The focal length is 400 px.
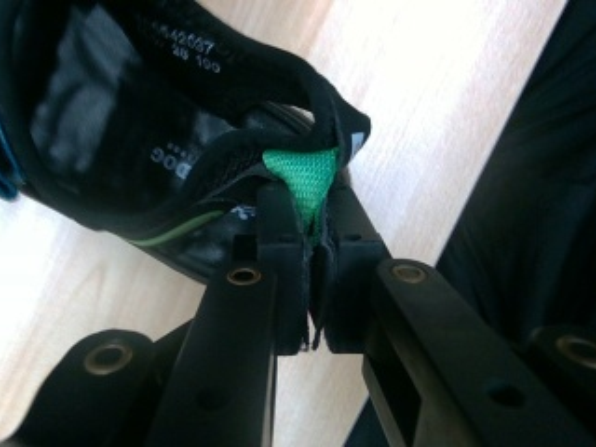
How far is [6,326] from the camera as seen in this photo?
0.161 m

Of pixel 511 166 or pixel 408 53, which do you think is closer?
pixel 408 53

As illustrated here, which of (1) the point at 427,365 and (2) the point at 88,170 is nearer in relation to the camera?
(1) the point at 427,365

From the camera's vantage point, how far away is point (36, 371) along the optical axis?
16.5cm

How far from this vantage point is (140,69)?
139 mm

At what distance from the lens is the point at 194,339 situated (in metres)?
0.061

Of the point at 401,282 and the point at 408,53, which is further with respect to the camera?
the point at 408,53

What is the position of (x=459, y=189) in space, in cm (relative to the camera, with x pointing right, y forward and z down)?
(6.6, 17.1, -1.4)

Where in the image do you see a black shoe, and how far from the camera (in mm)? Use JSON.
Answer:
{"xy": [131, 140], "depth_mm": 143}

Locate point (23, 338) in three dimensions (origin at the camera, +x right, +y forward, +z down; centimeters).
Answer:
(-11.6, 16.2, 4.9)

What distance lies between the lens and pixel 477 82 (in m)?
0.165

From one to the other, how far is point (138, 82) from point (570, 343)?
14.2 cm

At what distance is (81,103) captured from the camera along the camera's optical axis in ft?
0.448

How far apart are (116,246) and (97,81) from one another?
0.064 metres

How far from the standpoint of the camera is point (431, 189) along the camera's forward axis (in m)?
0.170

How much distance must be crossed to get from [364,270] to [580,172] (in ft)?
0.661

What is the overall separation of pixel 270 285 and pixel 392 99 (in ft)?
0.380

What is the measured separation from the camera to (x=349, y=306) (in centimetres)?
8.7
